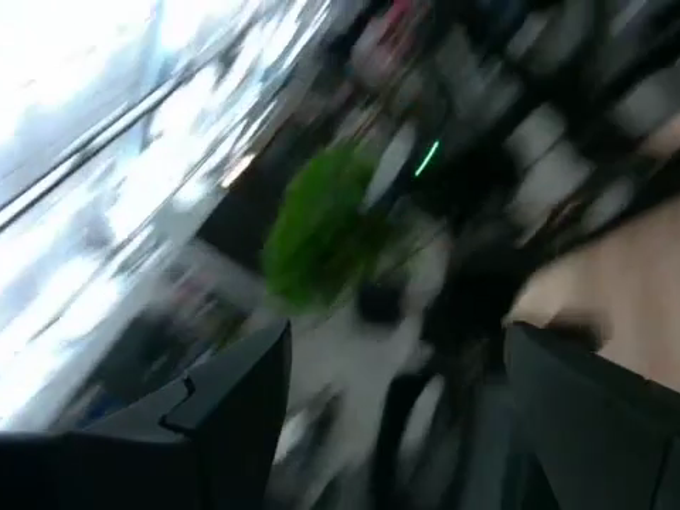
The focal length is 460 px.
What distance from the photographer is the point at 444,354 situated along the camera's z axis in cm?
33.4

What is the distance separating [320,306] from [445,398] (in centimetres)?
26.3

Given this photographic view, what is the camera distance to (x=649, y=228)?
2.008 ft

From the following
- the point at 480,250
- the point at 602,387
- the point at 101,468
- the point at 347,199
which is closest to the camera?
the point at 101,468

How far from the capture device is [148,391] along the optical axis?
2916 mm

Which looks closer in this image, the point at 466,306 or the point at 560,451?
the point at 560,451

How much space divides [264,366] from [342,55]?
1.172m

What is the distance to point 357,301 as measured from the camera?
350 millimetres

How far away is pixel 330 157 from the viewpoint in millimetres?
588

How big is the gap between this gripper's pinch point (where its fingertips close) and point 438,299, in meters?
0.243

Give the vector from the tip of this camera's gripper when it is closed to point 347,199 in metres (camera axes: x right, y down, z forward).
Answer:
(-0.005, -0.087, 0.441)

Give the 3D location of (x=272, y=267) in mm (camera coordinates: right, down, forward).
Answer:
(-83, 15, 572)

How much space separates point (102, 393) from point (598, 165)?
9.722 feet

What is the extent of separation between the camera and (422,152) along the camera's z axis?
37.0 centimetres

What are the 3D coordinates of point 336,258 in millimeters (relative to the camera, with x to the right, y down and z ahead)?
(-4, 4, 562)

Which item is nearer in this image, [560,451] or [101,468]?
[101,468]

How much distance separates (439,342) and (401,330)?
0.113 ft

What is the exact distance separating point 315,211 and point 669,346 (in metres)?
0.426

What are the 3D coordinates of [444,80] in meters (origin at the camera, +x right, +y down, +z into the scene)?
(0.107, -0.179, 0.466)

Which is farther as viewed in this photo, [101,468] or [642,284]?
[642,284]

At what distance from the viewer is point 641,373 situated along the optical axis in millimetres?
496

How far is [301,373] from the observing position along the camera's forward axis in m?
3.628

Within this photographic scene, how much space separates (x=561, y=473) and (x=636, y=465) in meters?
0.022

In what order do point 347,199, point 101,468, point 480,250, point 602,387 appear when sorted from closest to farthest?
point 101,468 → point 602,387 → point 480,250 → point 347,199

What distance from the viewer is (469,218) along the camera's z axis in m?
0.378

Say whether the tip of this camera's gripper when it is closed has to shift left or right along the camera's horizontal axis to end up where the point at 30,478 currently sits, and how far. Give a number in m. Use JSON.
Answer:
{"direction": "left", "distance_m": 0.039}

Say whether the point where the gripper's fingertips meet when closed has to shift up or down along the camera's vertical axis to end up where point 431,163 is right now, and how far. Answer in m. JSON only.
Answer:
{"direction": "up", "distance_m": 0.094}
